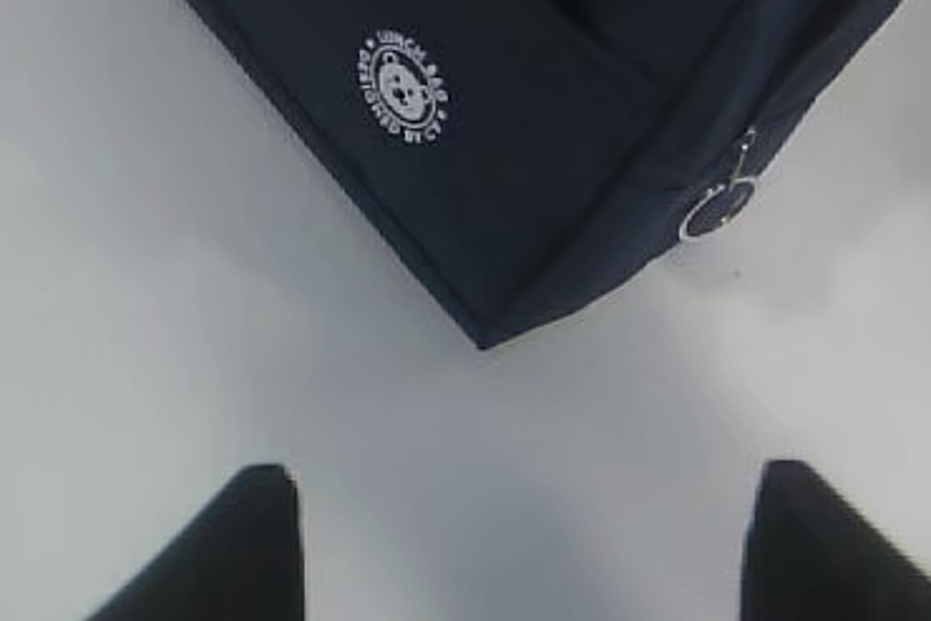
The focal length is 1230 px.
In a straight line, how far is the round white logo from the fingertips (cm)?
It's 23 centimetres.
